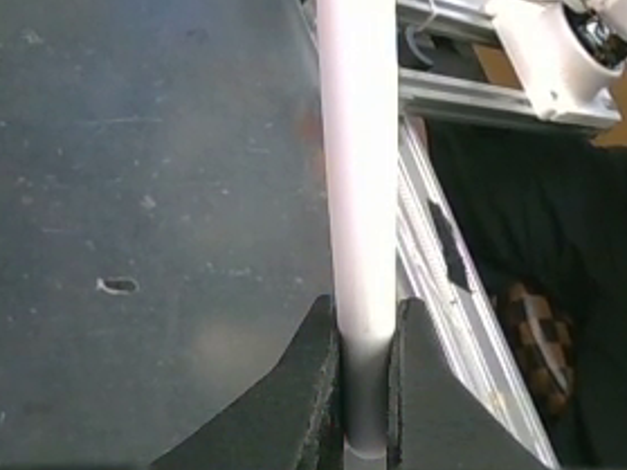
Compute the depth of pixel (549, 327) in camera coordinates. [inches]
I'd say 40.3 inches.
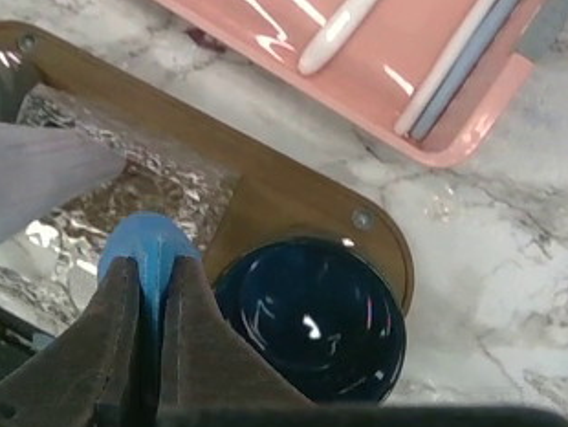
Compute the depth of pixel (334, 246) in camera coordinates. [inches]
I'd say 12.5 inches.
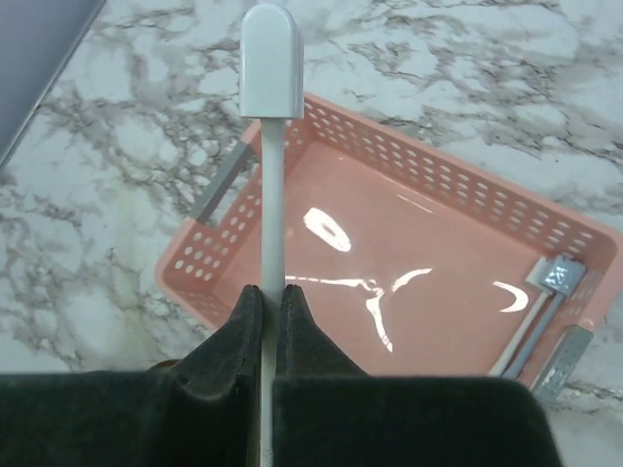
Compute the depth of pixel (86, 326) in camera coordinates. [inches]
I'd say 18.9 inches.
